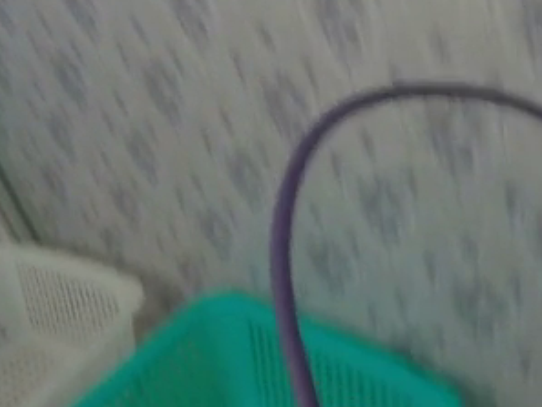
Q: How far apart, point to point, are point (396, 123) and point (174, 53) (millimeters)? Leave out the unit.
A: 172
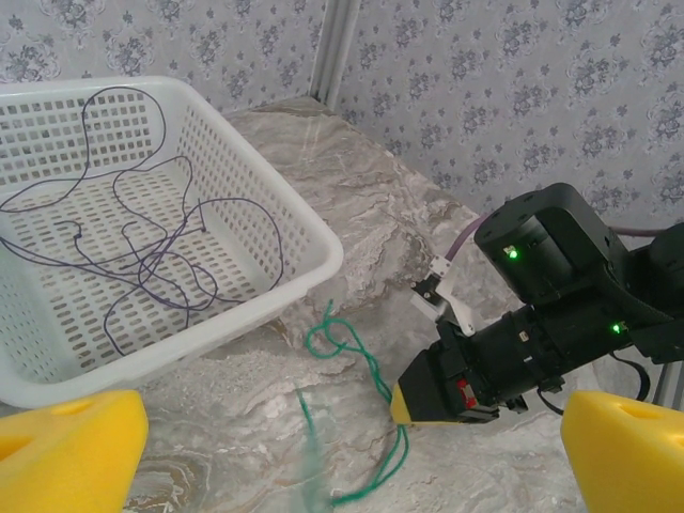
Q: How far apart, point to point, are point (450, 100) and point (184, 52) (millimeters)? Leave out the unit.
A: 414
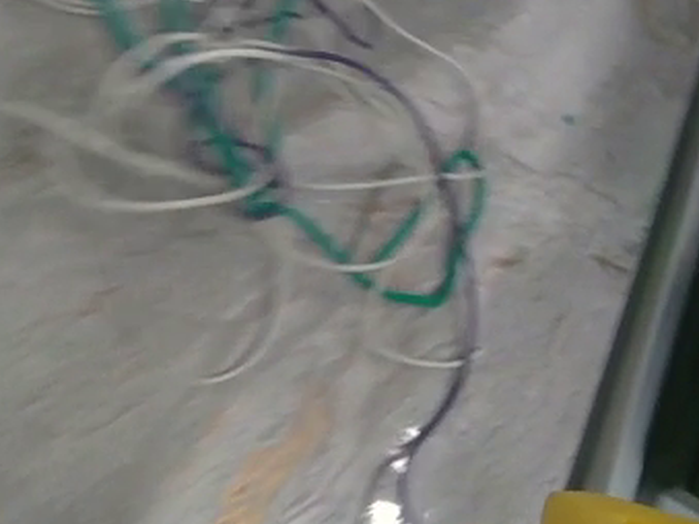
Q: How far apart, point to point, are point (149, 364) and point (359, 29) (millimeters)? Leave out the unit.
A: 140
